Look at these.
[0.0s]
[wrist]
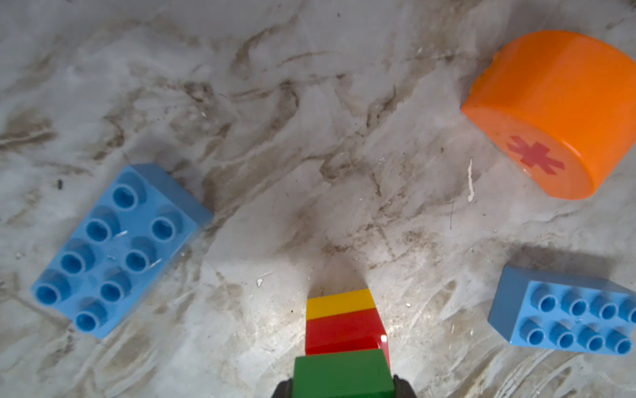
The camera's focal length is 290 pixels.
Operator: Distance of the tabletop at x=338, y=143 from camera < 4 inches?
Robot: no
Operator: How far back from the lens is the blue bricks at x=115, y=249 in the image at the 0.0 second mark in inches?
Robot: 4.7 inches
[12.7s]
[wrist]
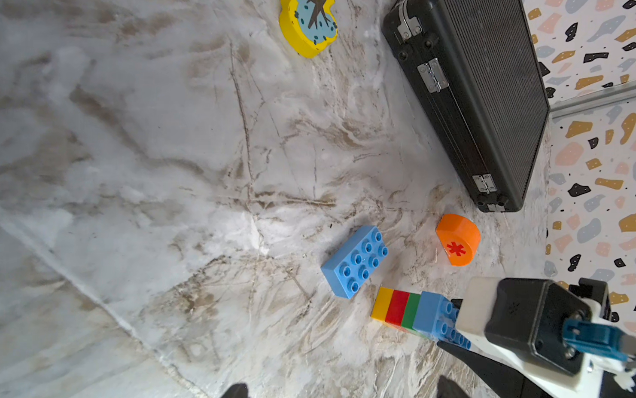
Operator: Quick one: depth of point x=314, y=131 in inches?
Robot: 10.3 inches
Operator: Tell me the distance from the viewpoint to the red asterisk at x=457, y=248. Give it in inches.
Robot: 14.1 inches
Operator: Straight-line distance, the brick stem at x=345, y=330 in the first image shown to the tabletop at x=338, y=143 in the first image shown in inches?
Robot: 2.9 inches
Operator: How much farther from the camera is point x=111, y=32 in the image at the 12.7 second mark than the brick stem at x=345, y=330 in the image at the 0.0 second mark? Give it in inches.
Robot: 2.8 inches
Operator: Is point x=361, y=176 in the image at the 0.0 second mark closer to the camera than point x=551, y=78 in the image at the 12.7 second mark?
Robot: yes
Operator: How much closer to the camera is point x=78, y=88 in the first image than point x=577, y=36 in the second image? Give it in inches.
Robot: 16.8 inches
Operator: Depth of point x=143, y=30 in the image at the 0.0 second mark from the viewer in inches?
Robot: 4.9 inches
